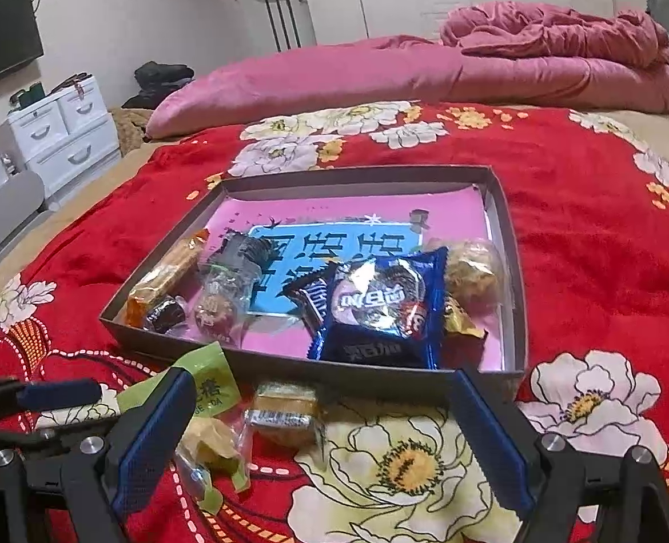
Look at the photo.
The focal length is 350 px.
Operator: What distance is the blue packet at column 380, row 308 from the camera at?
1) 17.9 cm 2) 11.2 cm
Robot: 1
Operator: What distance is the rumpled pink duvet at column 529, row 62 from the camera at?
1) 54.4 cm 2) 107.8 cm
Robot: 1
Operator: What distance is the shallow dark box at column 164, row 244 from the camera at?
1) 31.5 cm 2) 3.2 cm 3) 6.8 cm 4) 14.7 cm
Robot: 1
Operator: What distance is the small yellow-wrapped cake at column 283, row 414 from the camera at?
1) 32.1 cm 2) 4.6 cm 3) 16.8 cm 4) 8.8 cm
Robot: 3
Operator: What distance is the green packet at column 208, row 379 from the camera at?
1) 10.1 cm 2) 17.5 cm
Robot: 2
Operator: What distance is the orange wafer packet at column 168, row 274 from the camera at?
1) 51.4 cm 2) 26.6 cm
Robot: 2
